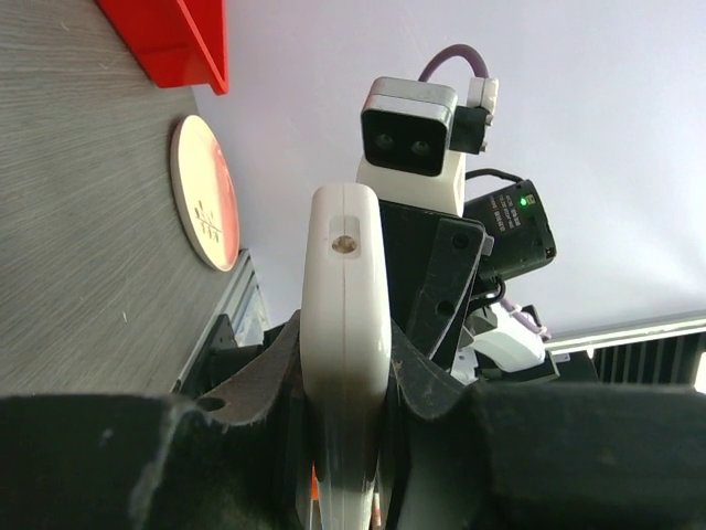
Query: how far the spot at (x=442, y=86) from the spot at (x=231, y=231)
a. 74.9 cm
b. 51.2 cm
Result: b. 51.2 cm
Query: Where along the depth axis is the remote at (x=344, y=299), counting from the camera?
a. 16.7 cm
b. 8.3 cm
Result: b. 8.3 cm
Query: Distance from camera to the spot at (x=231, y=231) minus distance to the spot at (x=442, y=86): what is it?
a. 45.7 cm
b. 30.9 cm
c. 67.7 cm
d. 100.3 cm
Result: a. 45.7 cm
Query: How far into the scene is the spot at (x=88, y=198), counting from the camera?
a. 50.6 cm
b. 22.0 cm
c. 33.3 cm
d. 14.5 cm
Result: c. 33.3 cm
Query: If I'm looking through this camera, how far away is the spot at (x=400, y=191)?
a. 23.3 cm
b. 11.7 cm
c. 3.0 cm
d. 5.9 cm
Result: a. 23.3 cm
